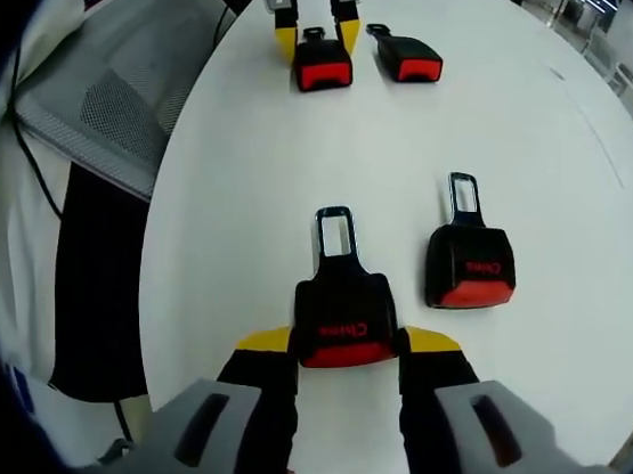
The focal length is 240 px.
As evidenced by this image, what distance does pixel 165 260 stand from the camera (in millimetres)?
150

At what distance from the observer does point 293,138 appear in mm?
176

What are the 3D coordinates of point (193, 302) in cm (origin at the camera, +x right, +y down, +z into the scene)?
(-8.0, 4.2, 13.8)

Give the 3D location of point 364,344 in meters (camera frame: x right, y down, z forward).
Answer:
(0.021, 0.050, 0.104)

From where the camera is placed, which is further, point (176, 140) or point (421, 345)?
point (176, 140)

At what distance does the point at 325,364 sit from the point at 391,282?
5.9 centimetres

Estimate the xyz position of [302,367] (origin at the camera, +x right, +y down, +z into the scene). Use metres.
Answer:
(-0.009, 0.072, 0.120)

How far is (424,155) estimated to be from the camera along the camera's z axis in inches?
6.31

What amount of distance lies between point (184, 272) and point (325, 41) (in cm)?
24.2

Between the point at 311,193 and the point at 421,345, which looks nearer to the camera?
the point at 421,345

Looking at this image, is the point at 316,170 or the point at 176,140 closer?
the point at 316,170

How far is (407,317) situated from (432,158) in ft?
0.377

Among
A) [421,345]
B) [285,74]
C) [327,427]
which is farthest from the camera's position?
[285,74]

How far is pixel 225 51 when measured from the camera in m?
0.257

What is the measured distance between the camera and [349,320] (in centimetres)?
10.9

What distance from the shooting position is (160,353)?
127 mm

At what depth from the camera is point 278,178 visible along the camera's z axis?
16.3cm

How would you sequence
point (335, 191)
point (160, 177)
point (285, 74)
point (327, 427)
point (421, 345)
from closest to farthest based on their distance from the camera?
point (421, 345)
point (327, 427)
point (335, 191)
point (160, 177)
point (285, 74)

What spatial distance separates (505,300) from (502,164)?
0.387 ft

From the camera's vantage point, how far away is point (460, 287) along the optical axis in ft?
0.357

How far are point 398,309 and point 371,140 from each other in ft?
0.398

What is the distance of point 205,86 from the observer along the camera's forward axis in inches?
8.82

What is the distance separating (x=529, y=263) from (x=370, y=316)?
0.128 metres
